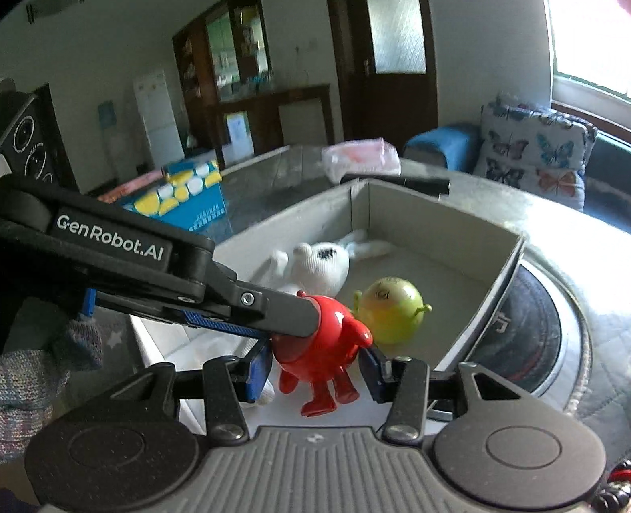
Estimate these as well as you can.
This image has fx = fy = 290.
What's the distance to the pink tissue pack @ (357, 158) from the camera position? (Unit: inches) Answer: The camera is separated from the pink tissue pack @ (357, 158) by 18.4 in.
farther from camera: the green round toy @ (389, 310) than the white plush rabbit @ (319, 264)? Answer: no
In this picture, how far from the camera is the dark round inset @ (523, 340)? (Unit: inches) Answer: From the viewpoint of this photo, the dark round inset @ (523, 340) is 8.1 in away.
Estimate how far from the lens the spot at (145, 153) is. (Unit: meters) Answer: Measured from the camera, the spot at (145, 153) is 3.592 m away.
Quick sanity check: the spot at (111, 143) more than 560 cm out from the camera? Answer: no
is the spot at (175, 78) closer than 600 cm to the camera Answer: yes
